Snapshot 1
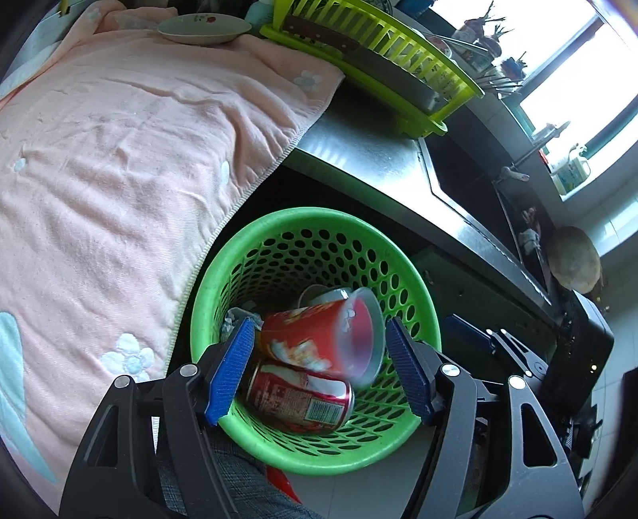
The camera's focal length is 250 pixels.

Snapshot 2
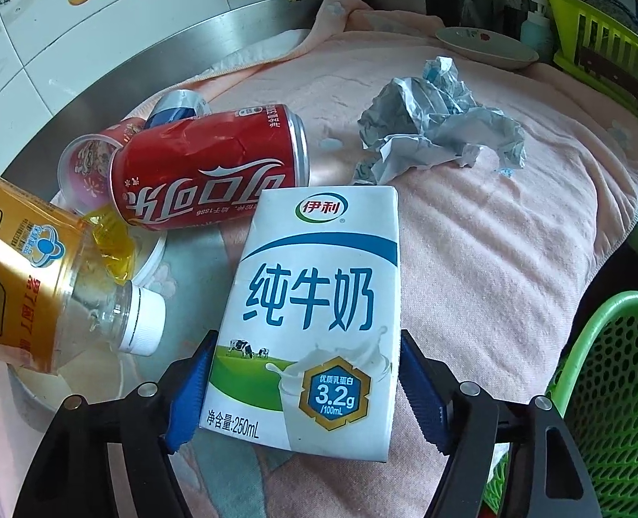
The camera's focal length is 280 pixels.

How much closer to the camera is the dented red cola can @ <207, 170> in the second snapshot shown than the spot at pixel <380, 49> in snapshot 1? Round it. 15 cm
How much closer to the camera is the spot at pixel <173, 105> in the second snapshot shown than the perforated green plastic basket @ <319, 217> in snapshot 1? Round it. 7 cm
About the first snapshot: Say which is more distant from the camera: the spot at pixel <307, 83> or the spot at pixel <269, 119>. the spot at pixel <307, 83>
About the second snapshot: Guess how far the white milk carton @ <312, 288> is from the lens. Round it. 10 cm
